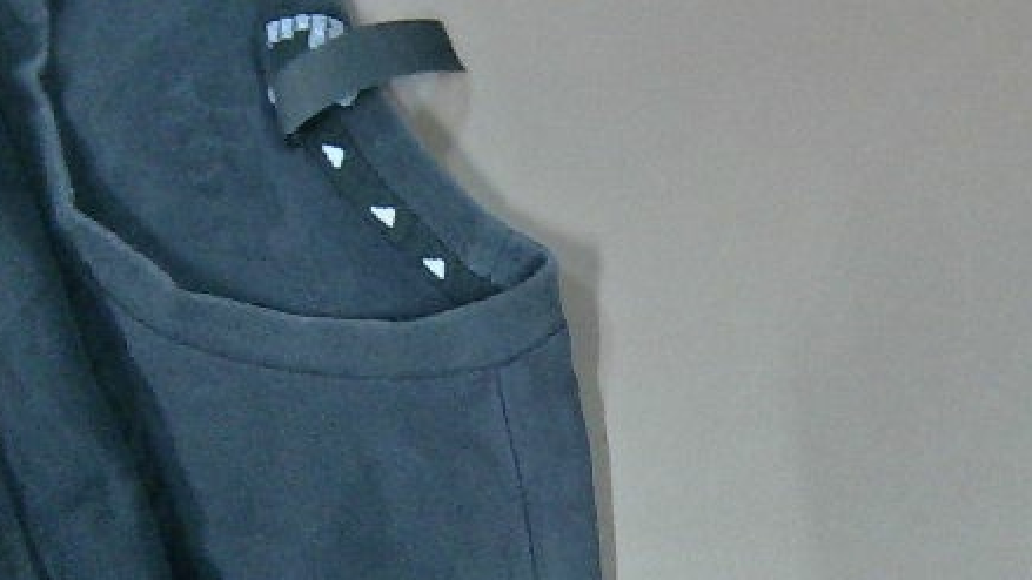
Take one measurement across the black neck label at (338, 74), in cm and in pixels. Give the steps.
Actual span ≈ 5.1 cm
Endpoints: (274, 99), (447, 33)
Apparent span = √((447 - 274)² + (99 - 33)²) = 185 px
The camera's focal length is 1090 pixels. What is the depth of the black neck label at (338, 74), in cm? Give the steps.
Depth = focal length · actual span / apparent span = 1090 · 5.1 / 185 = 30.0 cm
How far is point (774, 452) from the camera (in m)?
0.274
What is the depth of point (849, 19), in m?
0.283
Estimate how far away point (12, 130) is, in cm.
29.1
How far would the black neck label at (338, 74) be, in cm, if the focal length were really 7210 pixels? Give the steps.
Depth = focal length · actual span / apparent span = 7210 · 5.1 / 185 = 198.8 cm
